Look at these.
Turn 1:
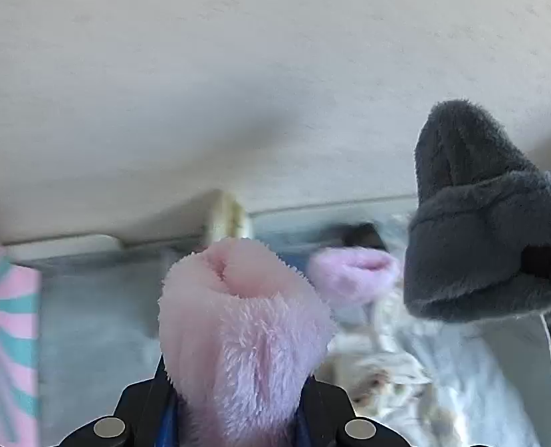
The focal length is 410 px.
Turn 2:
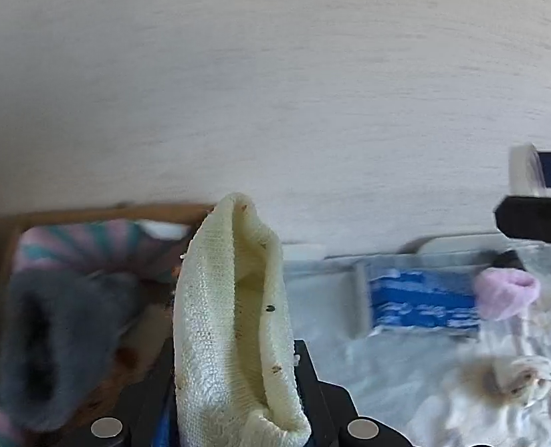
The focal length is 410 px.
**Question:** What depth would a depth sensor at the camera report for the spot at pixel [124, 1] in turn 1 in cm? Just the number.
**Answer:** 18.0

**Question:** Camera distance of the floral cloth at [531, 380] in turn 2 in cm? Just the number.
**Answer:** 31.4

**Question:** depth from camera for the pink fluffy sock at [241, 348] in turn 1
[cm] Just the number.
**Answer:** 8.7

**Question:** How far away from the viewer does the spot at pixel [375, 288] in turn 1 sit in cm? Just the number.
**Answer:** 31.9

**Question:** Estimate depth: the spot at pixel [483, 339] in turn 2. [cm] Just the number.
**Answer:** 35.0

